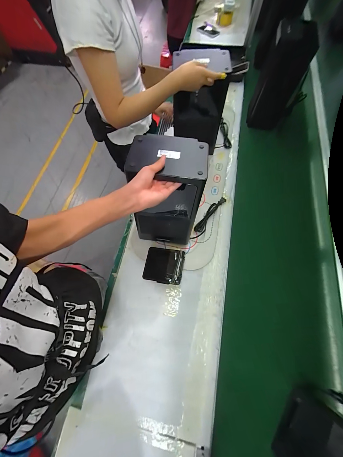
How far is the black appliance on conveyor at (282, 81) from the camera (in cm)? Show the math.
Edge pixels: (304, 20), (263, 130)
Actual size ≈ 51.2 cm
Apparent size = √((304 - 263)² + (130 - 20)²) = 117 px
Focal length ≈ 190 px
Depth = focal length · actual size / apparent size = 190 · 51.2 / 117 = 83.1 cm
